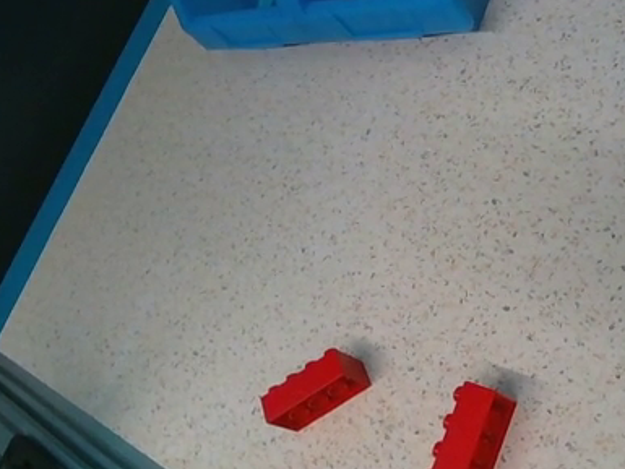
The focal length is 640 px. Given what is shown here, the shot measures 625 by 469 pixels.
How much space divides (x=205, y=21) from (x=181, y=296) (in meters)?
0.255

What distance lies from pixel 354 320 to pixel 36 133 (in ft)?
1.787

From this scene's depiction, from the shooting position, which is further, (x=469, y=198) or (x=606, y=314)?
(x=469, y=198)

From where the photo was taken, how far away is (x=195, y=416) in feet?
1.602

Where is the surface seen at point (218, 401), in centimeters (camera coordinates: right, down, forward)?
(-7.0, 12.6, 48.0)

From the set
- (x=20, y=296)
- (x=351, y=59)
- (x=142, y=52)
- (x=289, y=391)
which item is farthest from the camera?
(x=142, y=52)

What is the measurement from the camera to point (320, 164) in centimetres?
52.0

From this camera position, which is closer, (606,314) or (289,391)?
(606,314)

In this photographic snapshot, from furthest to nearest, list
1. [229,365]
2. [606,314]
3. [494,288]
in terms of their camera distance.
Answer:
[229,365] > [494,288] > [606,314]

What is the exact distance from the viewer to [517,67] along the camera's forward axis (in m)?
0.437

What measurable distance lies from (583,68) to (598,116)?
4.0 centimetres

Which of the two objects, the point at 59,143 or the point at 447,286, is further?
the point at 59,143

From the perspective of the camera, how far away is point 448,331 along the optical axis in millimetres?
383

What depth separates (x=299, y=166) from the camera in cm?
53.5

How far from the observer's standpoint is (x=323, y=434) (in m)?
0.409

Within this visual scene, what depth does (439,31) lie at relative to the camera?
46.7cm

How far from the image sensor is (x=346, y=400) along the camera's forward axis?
406 mm

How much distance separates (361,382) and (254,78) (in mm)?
347

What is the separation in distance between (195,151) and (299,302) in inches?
9.28

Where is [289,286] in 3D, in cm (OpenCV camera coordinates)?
(-1.6, 4.0, 48.4)

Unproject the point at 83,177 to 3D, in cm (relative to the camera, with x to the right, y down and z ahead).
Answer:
(-25.6, -6.3, 75.8)

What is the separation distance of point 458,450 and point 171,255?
13.93 inches

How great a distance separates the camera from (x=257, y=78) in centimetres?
62.5
